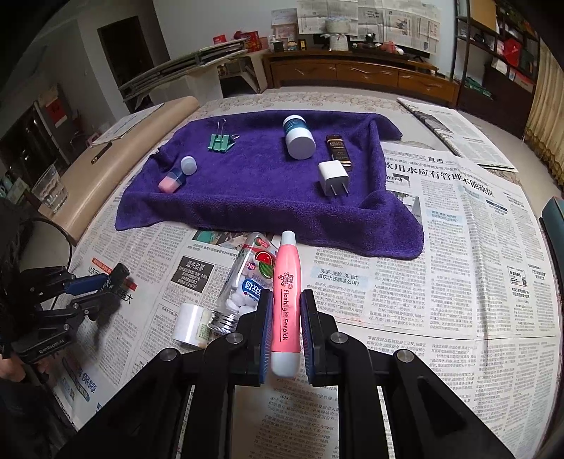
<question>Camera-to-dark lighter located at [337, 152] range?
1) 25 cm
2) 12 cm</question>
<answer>1) 25 cm</answer>
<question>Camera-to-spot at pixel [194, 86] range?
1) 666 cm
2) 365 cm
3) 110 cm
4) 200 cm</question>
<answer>3) 110 cm</answer>
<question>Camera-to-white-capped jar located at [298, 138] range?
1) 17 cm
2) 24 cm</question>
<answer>2) 24 cm</answer>
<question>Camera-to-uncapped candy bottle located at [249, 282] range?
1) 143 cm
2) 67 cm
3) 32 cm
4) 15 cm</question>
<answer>4) 15 cm</answer>
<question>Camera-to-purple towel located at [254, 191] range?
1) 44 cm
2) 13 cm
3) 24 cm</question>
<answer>3) 24 cm</answer>
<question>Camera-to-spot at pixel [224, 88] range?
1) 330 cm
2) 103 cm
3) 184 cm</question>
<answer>3) 184 cm</answer>
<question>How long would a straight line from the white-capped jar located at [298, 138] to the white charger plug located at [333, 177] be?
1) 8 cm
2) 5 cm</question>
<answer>1) 8 cm</answer>
